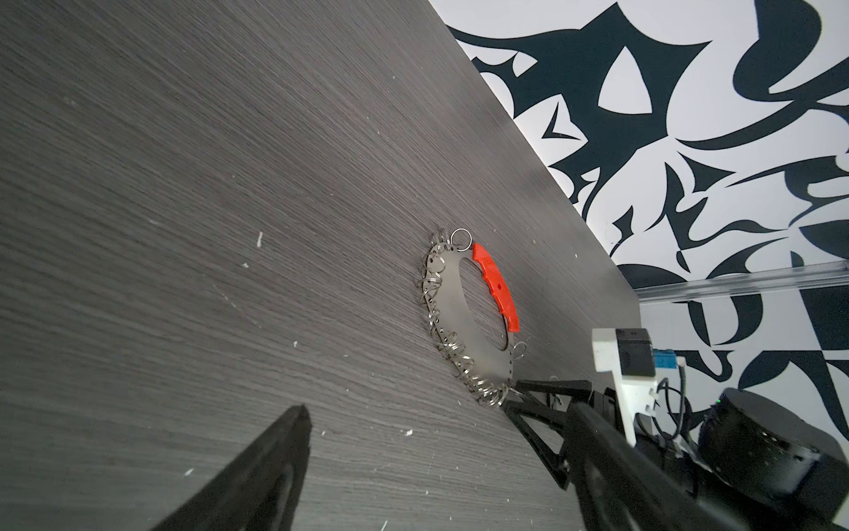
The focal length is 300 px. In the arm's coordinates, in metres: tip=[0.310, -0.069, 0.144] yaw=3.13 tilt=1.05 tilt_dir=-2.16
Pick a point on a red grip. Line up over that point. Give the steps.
Red grip: pixel (482, 257)
Going straight down, the gripper lands at: (284, 398)
Offset right in the image ≈ 0.197 m
Offset up in the image ≈ 0.131 m
Image right, in the arm's axes = (cos(yaw), sin(yaw)) = (cos(3.13), sin(3.13)) = (-1.000, 0.012)
Image up, in the arm's axes = (-sin(yaw), cos(yaw)) = (-0.012, -1.000)
Move = offset right × image right + offset up × image up = 0.197 × (-1.000, 0.012) + 0.131 × (-0.012, -1.000) = (-0.199, -0.129) m
Goal = tip + move = (0.310, -0.069) + (-0.199, -0.129) = (0.111, -0.198) m
Distance to move = √((-0.199)² + (-0.129)²) = 0.237 m
Lined up before the move (within 0.02 m)? 0.237 ≥ 0.02, so no
